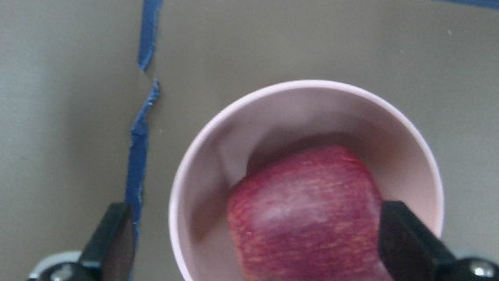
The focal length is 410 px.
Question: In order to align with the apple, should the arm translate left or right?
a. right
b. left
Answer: a. right

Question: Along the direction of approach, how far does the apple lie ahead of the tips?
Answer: 1.6 centimeters

